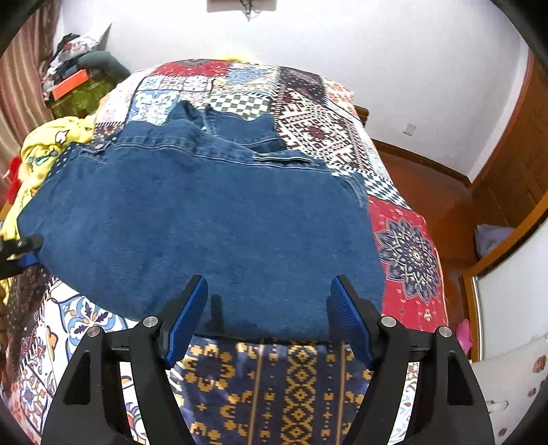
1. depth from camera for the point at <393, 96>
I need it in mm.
I'd estimate 991 mm.
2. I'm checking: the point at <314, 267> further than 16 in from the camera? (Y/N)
N.
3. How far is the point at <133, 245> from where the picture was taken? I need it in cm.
16.5 cm.
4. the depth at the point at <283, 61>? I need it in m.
0.978 m from the camera.
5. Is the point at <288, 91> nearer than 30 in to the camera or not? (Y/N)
Y.
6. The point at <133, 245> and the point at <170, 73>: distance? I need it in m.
Approximately 0.550 m.
